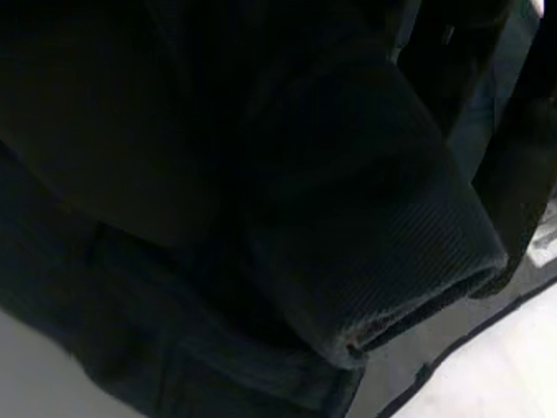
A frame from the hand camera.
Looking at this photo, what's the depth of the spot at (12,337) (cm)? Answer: 14.9 centimeters
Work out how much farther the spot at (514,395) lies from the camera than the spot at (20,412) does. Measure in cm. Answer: 9.6 centimeters
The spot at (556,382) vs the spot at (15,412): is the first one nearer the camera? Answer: No
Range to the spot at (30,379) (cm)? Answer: 14.6 centimeters
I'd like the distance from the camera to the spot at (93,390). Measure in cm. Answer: 15.3 centimeters
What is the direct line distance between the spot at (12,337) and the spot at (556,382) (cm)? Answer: 20.8 centimeters
